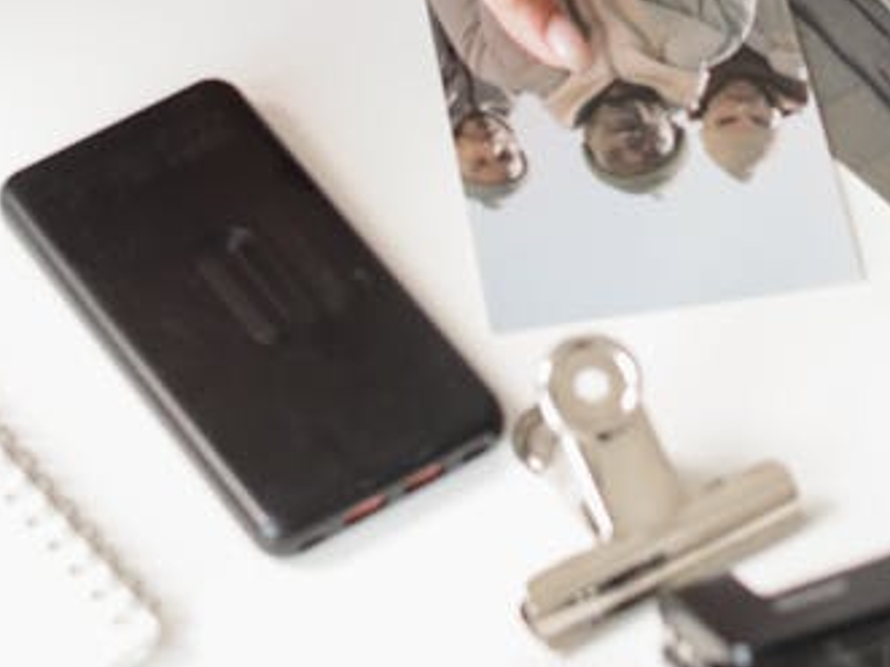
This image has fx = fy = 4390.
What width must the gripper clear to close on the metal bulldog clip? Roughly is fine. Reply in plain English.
The metal bulldog clip measures 6 cm across.

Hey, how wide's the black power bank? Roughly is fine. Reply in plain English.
To grasp the black power bank, the gripper must open about 6 cm.

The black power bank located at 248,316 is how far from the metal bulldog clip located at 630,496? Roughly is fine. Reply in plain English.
The vector from the metal bulldog clip located at 630,496 to the black power bank located at 248,316 has a length of 10 cm.

